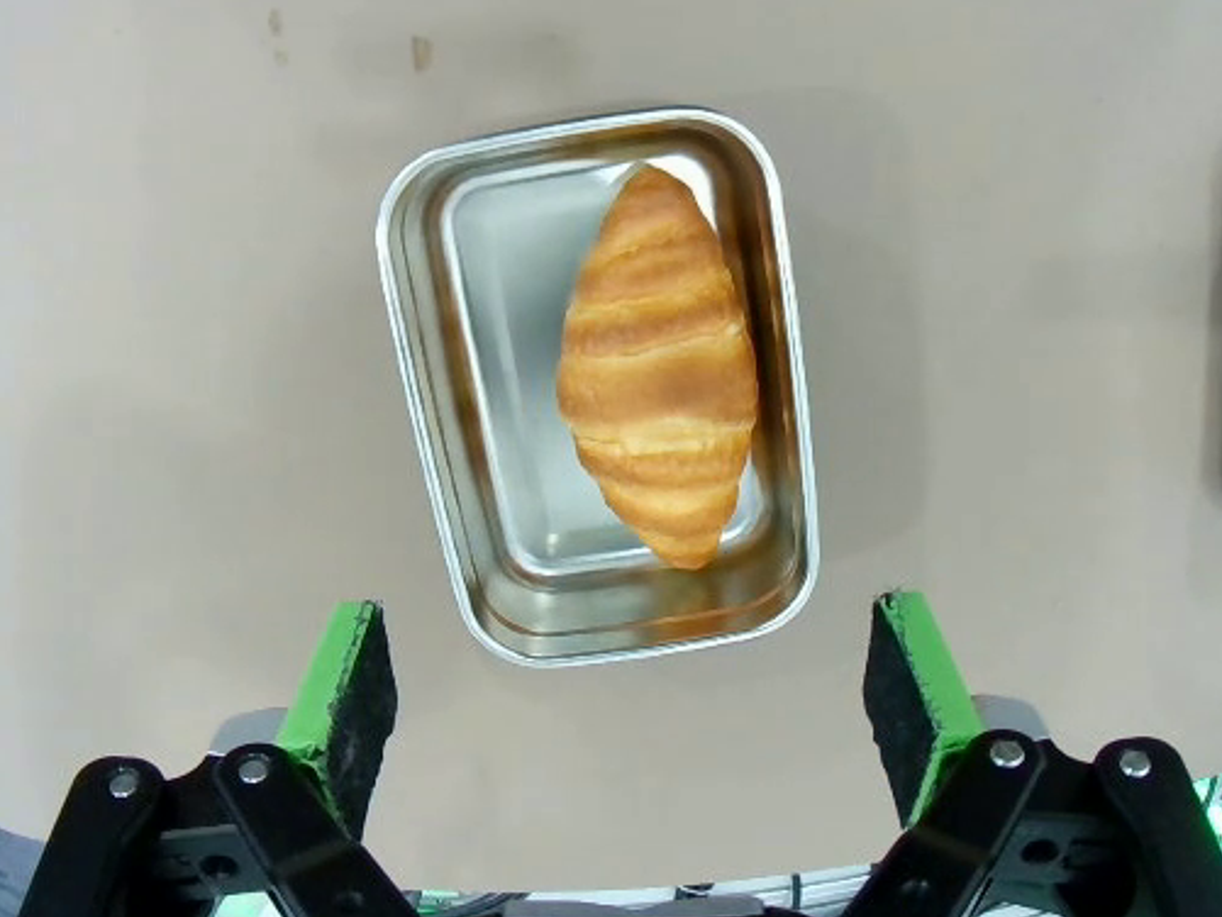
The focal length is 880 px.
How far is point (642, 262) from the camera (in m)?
0.290
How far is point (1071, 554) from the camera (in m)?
0.356
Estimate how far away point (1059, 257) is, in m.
0.321
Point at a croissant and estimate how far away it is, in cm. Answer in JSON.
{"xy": [657, 371], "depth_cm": 28.8}
